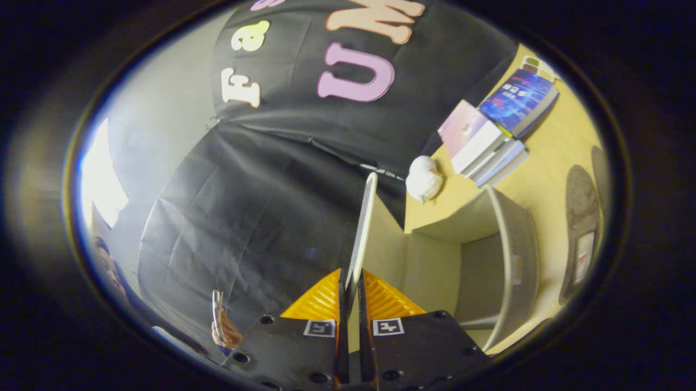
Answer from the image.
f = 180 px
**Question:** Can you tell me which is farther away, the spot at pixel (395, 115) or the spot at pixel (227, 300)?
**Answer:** The spot at pixel (395, 115) is farther.

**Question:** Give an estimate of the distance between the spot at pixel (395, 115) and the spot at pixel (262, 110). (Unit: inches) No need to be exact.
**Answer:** They're about 28 inches apart.

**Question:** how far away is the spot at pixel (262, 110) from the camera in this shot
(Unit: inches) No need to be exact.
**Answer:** Approximately 30 inches.

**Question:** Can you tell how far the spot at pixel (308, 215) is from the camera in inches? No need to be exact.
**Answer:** Close to 29 inches.

